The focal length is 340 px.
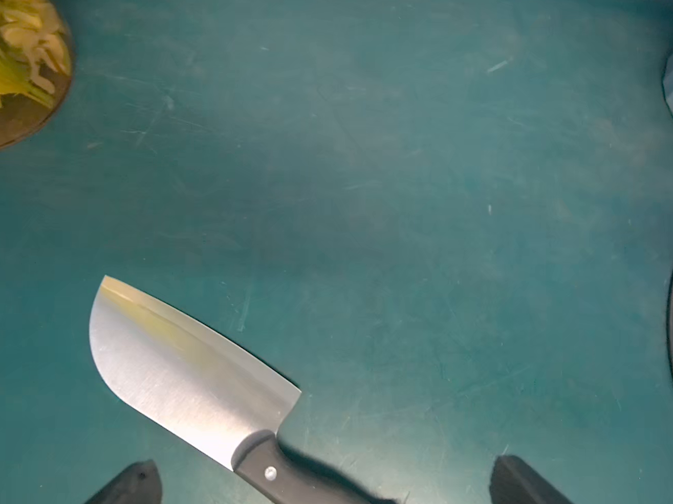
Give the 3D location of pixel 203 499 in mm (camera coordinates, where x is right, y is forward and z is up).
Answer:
(-86, 216, -150)

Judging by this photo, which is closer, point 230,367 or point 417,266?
point 230,367

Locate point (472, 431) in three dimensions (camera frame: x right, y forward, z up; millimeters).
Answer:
(102, 259, -126)

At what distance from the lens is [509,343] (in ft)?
0.909

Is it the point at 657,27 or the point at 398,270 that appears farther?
the point at 657,27

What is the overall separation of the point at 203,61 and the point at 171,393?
0.232 meters

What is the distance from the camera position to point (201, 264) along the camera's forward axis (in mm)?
241

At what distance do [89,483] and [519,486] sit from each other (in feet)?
0.810

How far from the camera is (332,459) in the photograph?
0.777 ft

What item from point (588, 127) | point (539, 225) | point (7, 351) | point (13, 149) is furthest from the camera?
point (588, 127)

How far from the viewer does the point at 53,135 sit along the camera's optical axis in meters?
0.237

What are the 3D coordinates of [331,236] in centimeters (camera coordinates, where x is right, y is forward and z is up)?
(-0.4, 26.4, 1.0)

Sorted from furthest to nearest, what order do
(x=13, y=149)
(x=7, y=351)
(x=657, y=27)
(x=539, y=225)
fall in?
(x=657, y=27) > (x=539, y=225) > (x=13, y=149) > (x=7, y=351)

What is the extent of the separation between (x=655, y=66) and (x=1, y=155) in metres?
0.580

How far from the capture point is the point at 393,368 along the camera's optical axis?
0.255 metres

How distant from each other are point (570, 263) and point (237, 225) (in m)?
0.280

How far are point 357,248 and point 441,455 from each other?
15.5 cm

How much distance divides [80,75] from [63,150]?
0.055m

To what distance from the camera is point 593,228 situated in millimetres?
314

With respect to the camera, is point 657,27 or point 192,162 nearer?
point 192,162

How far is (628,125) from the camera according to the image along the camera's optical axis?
0.344 m

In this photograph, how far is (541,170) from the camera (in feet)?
1.029

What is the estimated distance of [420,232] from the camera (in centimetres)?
27.9
